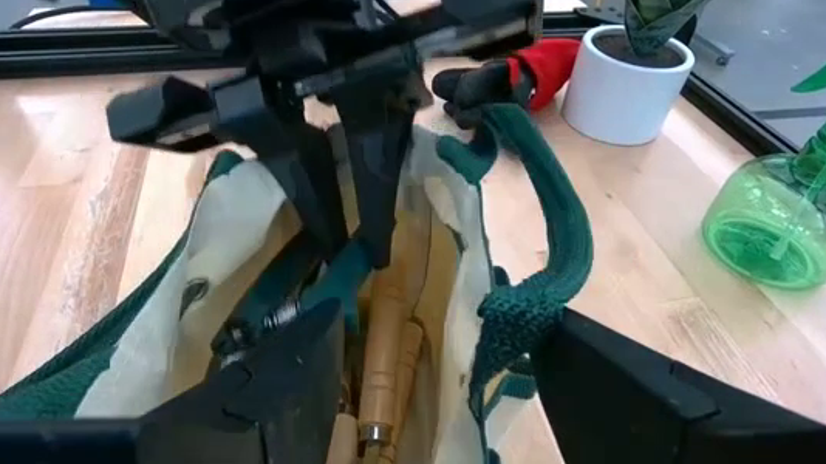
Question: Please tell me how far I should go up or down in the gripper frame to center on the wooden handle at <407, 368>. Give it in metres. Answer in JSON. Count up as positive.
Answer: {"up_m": -0.031}

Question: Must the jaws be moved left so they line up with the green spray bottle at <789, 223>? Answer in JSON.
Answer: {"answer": false}

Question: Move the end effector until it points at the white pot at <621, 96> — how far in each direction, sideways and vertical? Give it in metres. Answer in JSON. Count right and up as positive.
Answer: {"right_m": 0.193, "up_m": 0.014}

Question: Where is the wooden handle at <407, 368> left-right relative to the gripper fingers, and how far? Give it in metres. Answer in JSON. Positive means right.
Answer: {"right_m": -0.004}

